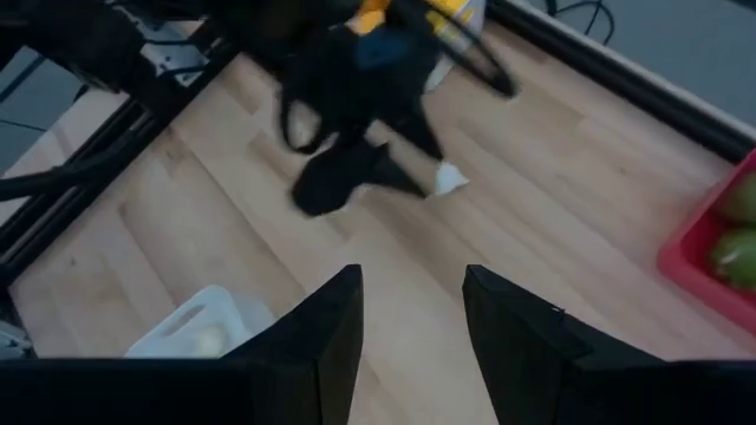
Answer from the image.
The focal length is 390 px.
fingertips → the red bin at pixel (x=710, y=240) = 35.1 cm
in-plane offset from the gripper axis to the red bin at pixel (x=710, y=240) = right by 27.3 cm, then down by 8.0 cm
